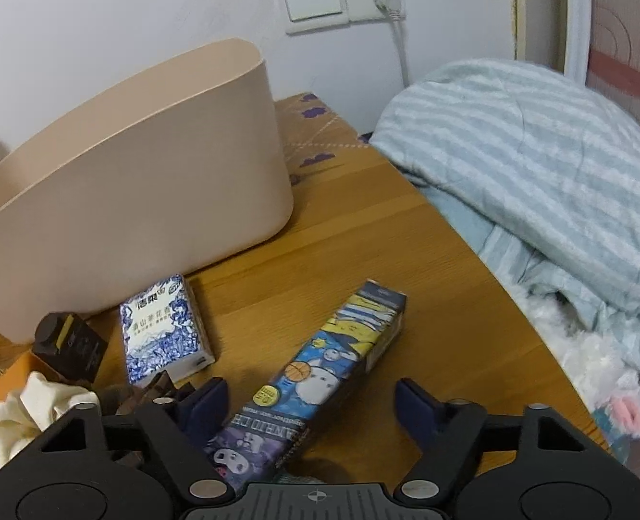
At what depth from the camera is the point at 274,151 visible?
8.04 inches

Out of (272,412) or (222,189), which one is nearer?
(272,412)

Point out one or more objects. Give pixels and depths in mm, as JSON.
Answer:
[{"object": "striped blanket", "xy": [534, 180], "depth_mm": 250}, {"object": "container", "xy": [126, 195], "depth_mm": 172}, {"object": "blue-white tissue pack", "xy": [165, 334], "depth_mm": 181}, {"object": "long blue cartoon-printed box", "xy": [333, 363], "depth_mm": 137}]

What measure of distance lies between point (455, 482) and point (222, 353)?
15.9 cm

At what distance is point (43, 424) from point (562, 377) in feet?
0.827

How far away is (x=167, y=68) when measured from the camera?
11.51 inches

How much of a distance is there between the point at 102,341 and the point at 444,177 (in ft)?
0.953

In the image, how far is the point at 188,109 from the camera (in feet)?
0.516

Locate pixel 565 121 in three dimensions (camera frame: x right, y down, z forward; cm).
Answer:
(20.8, -12.6, 23.9)

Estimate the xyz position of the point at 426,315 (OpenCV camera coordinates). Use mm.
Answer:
(57, 29, 186)

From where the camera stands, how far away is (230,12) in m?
0.354

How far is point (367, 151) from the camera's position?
31.2cm

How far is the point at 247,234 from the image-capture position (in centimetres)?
22.9

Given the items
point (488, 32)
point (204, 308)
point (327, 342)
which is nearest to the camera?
point (327, 342)

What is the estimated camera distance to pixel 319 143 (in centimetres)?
33.7

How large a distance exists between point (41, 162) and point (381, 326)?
381mm

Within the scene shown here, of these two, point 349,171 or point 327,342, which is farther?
point 349,171

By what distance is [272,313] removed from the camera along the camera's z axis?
20.5 centimetres
